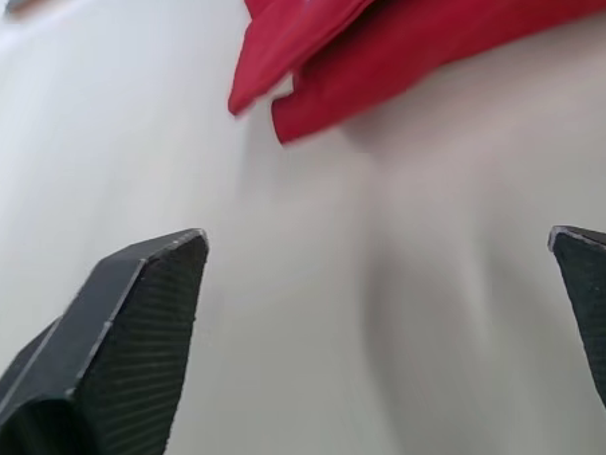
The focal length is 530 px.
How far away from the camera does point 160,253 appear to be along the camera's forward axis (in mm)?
80

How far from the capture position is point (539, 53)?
15.2 centimetres

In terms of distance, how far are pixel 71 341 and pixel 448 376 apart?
3.31 inches

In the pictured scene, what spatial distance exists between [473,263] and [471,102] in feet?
0.18

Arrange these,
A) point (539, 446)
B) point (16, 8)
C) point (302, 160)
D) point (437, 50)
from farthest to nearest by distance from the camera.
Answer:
1. point (16, 8)
2. point (302, 160)
3. point (437, 50)
4. point (539, 446)

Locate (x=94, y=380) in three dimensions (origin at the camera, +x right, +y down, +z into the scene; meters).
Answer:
(-0.023, 0.017, 0.060)

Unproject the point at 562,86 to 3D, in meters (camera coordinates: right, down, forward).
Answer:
(0.072, -0.039, 0.142)

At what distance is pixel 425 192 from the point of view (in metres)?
0.15

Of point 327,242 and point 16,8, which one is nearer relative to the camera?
point 327,242

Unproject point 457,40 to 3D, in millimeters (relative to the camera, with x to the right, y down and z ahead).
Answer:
(41, -49, 135)

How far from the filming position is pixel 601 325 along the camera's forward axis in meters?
0.08

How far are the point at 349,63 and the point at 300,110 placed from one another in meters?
0.02

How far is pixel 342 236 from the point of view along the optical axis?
15.4cm

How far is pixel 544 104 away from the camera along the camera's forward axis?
142 mm

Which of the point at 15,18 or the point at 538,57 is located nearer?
the point at 538,57

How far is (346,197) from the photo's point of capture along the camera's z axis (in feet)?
0.53

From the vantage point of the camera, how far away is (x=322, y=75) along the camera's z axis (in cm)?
14.0

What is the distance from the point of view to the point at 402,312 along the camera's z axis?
0.13 metres

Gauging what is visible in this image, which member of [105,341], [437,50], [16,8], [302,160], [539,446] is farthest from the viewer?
[16,8]

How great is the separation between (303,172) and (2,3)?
1.552 feet

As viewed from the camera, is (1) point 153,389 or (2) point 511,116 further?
(2) point 511,116

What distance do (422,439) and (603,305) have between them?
0.05m

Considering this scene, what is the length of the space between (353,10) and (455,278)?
0.07m
